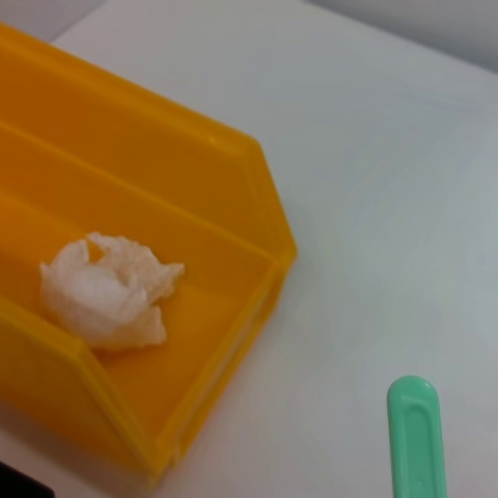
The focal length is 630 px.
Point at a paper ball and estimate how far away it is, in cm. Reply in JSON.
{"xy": [109, 291], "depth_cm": 32.3}
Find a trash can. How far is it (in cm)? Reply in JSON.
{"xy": [256, 206], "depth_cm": 32.1}
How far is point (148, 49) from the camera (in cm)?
54.8
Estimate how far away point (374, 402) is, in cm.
36.4
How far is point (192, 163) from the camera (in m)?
0.321
